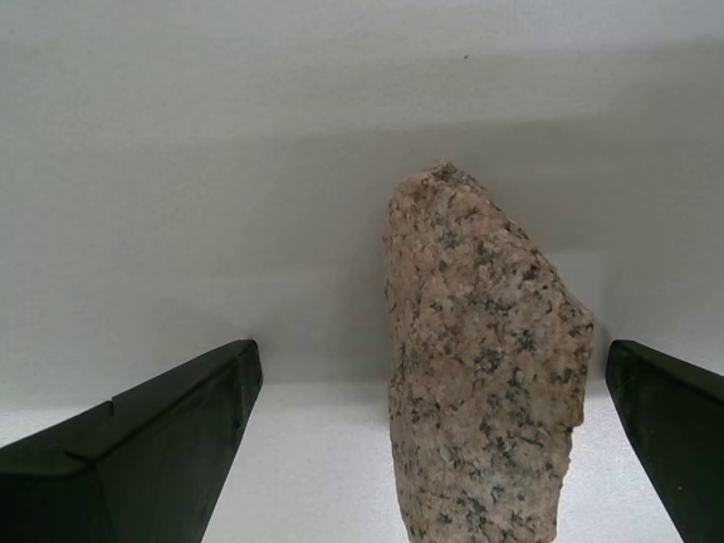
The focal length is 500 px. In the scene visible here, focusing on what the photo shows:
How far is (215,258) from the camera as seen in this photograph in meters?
0.11

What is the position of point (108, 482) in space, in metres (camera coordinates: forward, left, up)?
(0.061, 0.031, -0.026)

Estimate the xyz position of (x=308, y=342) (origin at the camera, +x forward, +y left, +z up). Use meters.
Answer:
(0.112, 0.012, -0.016)

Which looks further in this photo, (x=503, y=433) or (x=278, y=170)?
(x=278, y=170)

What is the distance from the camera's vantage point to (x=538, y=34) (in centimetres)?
10.2

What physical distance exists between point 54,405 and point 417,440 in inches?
3.38

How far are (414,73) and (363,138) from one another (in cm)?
1.7

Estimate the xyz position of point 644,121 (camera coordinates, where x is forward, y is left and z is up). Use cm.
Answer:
(10.3, -6.0, 3.2)

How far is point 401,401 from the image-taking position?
90 millimetres

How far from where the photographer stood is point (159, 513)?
7.2 centimetres

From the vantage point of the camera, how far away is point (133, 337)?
0.11 metres

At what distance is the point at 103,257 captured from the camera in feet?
0.36

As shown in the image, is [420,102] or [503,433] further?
[420,102]

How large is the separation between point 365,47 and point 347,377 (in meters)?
0.07

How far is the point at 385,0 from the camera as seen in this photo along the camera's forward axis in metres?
0.10

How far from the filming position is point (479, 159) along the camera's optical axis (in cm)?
10.6

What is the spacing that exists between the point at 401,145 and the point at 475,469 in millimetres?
66

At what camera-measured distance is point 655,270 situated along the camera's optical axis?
0.11 m

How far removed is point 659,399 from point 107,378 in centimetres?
11.5

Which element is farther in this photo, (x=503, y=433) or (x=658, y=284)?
(x=658, y=284)

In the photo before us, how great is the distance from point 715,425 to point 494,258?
42 mm
